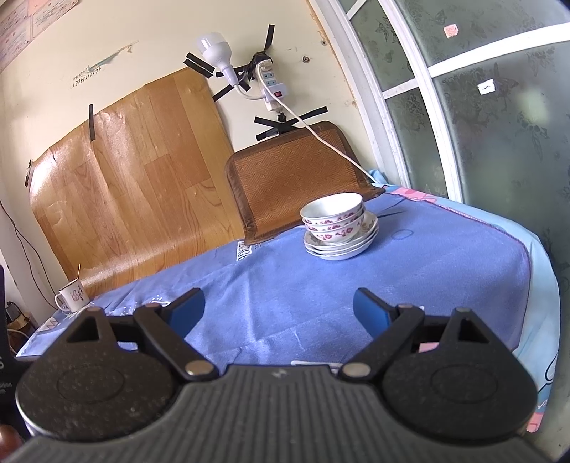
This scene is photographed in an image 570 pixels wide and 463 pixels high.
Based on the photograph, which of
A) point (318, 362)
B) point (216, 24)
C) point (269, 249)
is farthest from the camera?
point (216, 24)

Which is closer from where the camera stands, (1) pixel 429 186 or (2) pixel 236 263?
(2) pixel 236 263

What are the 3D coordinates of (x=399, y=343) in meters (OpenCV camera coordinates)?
(0.034, 0.032, 0.063)

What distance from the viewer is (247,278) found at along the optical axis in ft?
1.359

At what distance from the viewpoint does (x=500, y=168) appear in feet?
1.113

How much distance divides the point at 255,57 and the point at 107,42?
524 millimetres

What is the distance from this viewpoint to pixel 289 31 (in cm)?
66.5

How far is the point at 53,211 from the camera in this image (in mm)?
673

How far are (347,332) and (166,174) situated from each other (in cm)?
67.0

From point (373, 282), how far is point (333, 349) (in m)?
0.101

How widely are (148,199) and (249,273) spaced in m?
0.483

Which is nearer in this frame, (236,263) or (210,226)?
(236,263)

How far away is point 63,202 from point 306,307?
33.84 inches

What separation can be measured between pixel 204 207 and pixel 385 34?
69.9cm

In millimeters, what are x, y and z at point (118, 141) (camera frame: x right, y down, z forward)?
(-481, -264, 671)

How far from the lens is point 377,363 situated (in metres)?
0.056

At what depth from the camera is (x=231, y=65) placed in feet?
1.964

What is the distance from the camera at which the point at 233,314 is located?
1.109 ft

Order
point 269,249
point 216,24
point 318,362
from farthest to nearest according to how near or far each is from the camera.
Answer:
1. point 216,24
2. point 269,249
3. point 318,362

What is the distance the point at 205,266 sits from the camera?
0.580 m

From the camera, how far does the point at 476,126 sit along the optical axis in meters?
0.355

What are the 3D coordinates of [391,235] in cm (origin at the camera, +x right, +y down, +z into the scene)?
(17.1, 1.1, 36.8)
